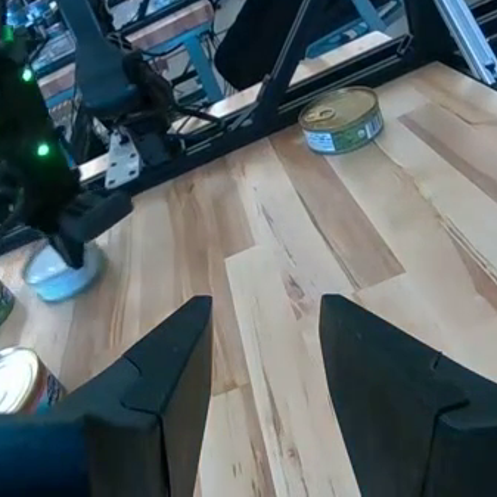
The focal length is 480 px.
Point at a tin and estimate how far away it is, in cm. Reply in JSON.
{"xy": [341, 120], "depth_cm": 49.7}
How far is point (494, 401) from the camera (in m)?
0.060
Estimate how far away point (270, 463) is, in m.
0.280
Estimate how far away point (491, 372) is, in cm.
27.0
